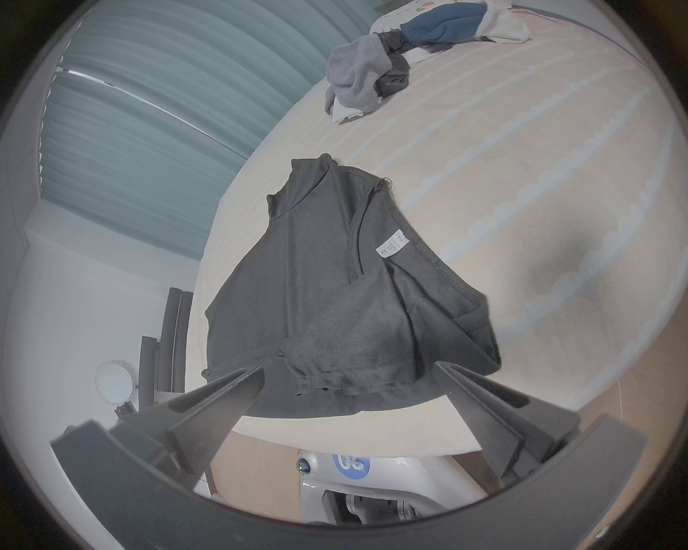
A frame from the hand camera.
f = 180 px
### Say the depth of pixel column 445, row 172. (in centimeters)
I'd say 16.7 centimeters.

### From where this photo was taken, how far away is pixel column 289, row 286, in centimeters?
Roughly 27.2 centimeters from the viewpoint.

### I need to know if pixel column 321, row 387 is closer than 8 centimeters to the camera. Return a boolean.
False

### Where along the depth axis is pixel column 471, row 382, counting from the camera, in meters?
Approximately 0.062 meters.

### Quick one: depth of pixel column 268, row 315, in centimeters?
Maybe 28.7 centimeters.

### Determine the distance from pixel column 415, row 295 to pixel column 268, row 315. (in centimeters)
Roughly 23.4 centimeters.

